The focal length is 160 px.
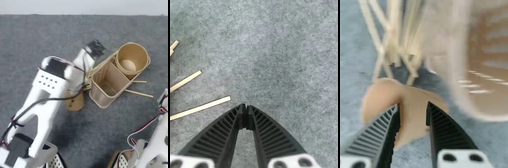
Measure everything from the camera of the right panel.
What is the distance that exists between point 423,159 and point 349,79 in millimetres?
161

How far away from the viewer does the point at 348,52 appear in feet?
0.661

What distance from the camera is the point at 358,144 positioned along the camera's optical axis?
84 mm

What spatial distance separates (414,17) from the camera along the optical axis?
184mm

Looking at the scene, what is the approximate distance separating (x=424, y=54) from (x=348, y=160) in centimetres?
15.1

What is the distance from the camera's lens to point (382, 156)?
0.079m

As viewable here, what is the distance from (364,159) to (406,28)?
15.5 cm

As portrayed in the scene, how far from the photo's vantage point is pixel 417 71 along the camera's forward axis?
204 mm

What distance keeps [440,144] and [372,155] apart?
35 millimetres

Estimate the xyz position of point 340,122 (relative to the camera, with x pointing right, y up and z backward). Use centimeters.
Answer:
(-12.6, -5.9, -23.2)

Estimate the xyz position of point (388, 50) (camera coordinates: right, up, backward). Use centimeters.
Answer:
(-4.4, 4.2, -19.6)

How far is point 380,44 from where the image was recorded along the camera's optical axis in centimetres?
19.4

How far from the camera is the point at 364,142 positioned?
0.086m

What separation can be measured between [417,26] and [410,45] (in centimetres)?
2.3

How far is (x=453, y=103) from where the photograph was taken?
0.216 metres

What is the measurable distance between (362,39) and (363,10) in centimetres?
3.4

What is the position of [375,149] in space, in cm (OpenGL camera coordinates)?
(-2.5, -3.4, -8.0)

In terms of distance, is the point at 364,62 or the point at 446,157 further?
the point at 364,62

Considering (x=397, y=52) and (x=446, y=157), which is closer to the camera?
(x=446, y=157)

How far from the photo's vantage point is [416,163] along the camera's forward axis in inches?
9.63

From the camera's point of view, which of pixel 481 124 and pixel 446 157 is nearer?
pixel 446 157
